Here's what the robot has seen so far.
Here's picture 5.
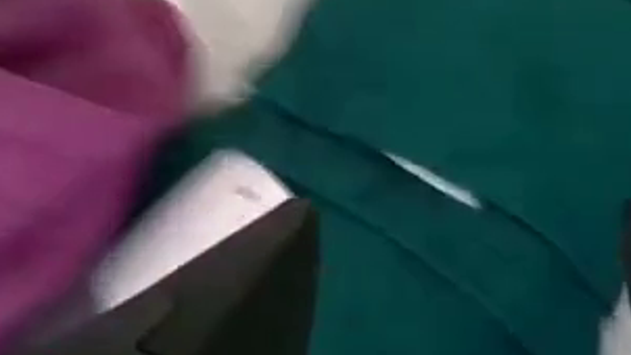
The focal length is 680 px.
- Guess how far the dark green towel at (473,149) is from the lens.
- 6.7in.
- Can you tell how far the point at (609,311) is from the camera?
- 6.6in.
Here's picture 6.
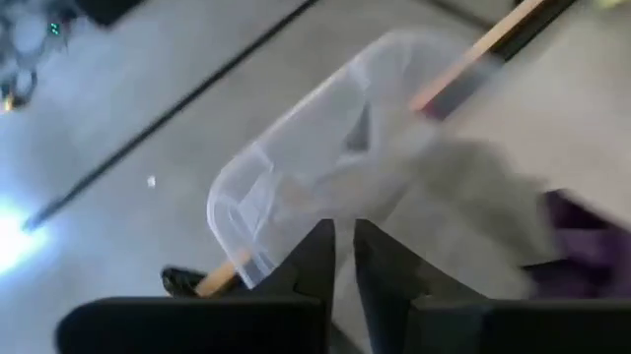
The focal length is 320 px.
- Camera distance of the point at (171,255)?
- 52.0in.
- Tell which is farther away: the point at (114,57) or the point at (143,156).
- The point at (114,57).
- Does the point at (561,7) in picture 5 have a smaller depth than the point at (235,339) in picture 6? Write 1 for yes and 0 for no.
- 0
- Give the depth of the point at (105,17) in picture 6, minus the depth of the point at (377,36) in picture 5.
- 73.6in.
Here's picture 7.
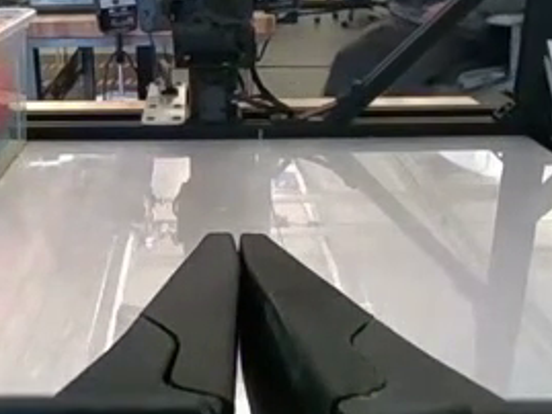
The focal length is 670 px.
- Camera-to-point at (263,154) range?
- 28.7in.
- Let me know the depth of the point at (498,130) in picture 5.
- 6.8in.
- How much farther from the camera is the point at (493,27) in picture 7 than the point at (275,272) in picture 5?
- 29.2in.
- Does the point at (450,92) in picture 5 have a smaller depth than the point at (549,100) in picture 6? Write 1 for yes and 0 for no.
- 1
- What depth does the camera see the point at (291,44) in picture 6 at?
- 65.1in.
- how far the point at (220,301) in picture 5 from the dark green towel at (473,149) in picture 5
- 4.4in.
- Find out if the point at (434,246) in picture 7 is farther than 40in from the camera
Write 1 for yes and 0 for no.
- 0
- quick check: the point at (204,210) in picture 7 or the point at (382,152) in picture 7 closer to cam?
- The point at (204,210) in picture 7.
